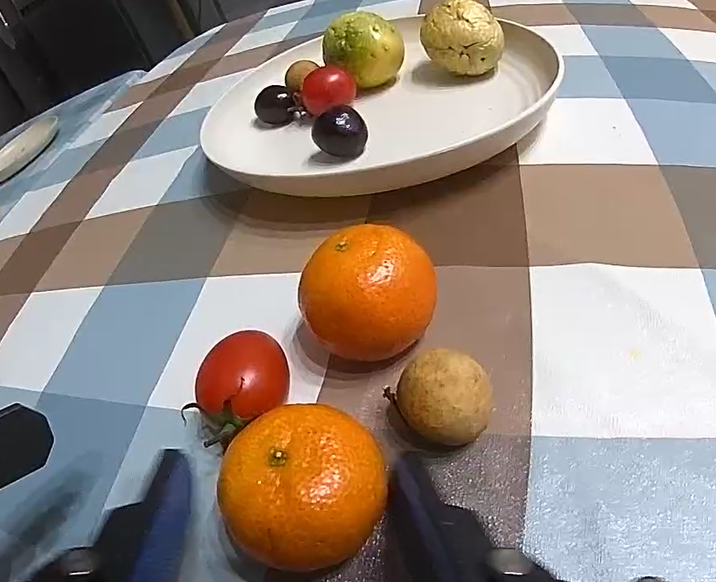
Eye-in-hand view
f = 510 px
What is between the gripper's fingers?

An orange citrus fruit is between the gripper's fingers.

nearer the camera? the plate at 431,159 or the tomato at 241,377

the tomato

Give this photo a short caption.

Assorted fruit on a checked tablecloth

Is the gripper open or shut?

Open, around an orange fruit

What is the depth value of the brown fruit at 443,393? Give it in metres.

roughly 0.127 meters

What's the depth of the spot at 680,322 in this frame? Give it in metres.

roughly 0.143 meters

